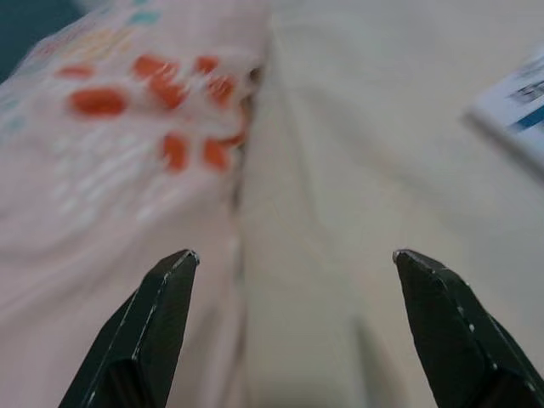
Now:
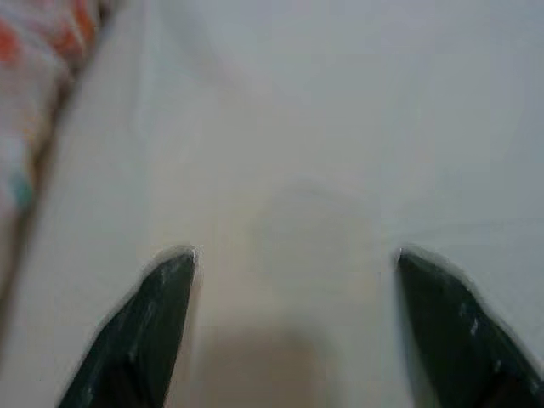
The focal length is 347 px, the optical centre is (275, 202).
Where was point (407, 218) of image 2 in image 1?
out of view
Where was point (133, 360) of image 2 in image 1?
on the gripper
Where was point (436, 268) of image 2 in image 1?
on the gripper
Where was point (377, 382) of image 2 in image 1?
out of view
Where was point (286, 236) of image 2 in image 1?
hidden
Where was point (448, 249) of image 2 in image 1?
out of view
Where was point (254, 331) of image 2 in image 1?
out of view
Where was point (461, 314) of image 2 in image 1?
on the gripper
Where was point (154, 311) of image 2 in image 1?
on the gripper
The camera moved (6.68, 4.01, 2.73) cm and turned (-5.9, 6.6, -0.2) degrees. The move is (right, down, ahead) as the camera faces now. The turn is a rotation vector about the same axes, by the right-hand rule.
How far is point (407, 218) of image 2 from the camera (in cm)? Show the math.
Same point in image 1: out of view, so can't triangulate
Depth by eye ≈ 12.5 cm
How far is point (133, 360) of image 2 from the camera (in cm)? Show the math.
Same point in image 1: it moves with the camera, so can't triangulate
Depth by eye ≈ 6.6 cm
